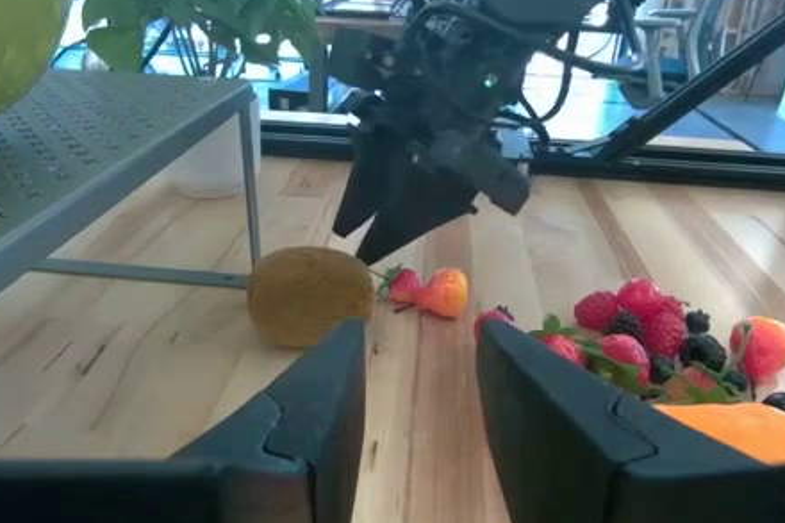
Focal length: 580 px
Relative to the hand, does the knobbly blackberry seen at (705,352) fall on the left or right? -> To bring the tool in line with the knobbly blackberry seen at (705,352), nudge it right.
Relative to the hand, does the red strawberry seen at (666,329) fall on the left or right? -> To bring the tool in line with the red strawberry seen at (666,329), nudge it right.
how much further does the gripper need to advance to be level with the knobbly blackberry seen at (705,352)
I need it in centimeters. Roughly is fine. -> The fingertips would come level with the knobbly blackberry seen at (705,352) after a forward move of 18 centimeters.
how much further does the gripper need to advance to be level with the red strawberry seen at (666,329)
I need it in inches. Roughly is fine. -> The axial distance from the jaws to the red strawberry seen at (666,329) is 8 inches.
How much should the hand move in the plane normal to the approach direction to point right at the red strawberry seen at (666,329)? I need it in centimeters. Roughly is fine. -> In the gripper's own frame, pointing the fingers straight at the red strawberry seen at (666,329) calls for a shift of 15 centimeters to the right and 10 centimeters down.
